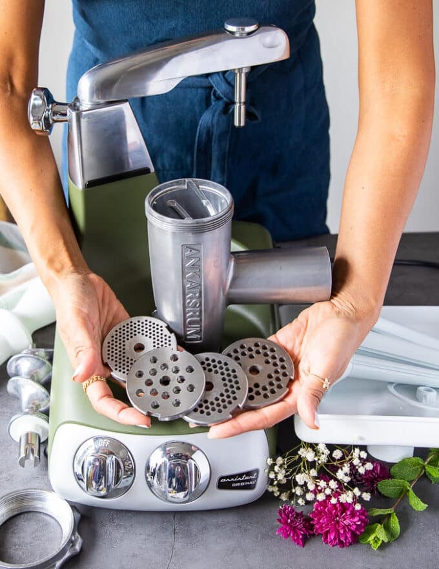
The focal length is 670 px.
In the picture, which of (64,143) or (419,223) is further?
(419,223)

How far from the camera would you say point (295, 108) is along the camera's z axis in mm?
984

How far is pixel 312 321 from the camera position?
2.44 feet

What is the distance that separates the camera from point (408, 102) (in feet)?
2.56

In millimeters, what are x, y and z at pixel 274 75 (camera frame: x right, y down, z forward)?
(78, -293, 941)

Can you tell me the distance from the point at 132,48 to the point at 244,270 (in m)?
0.38

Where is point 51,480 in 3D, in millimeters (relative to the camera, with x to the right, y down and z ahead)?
(-170, 197, 676)

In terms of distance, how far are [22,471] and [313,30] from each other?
2.39ft

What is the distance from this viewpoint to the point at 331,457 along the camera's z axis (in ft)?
2.41

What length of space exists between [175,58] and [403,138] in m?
0.31

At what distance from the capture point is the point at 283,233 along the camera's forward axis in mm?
1064

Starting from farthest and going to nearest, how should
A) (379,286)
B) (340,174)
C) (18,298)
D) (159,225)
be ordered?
(340,174), (18,298), (379,286), (159,225)

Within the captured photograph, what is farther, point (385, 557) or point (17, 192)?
point (17, 192)

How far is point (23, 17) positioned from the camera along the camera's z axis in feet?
2.64

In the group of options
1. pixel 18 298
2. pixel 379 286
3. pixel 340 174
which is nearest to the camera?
pixel 379 286

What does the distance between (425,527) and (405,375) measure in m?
0.15

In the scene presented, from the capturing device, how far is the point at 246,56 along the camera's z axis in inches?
24.5

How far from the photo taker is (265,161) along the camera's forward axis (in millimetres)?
1015

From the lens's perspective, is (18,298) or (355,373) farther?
(18,298)

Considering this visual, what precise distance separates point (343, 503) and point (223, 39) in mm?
455

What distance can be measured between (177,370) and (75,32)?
0.59 m

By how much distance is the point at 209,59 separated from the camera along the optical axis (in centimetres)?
62

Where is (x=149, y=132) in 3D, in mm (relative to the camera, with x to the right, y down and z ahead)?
(-99, -215, 947)
